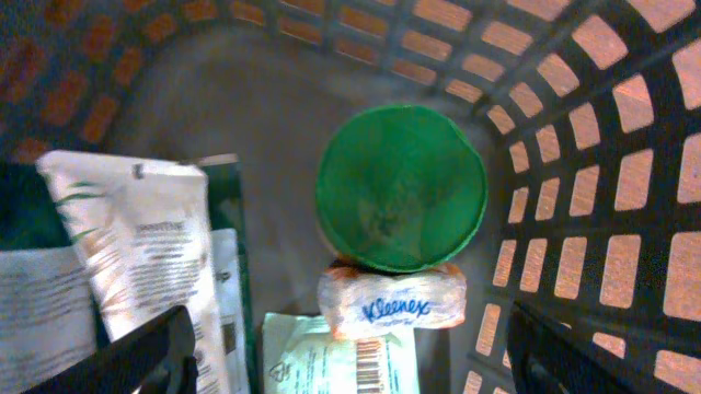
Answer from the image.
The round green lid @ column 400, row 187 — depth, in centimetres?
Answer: Looks like 13.4 cm.
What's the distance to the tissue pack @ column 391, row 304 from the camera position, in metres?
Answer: 0.132 m from the camera.
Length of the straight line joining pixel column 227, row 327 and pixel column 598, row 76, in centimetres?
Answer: The distance is about 21.0 cm.
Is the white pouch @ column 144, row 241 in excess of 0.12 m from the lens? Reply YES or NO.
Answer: YES.
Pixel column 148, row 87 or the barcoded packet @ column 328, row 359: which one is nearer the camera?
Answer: The barcoded packet @ column 328, row 359 is nearer.
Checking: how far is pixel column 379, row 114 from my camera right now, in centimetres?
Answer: Roughly 13.4 cm from the viewpoint.
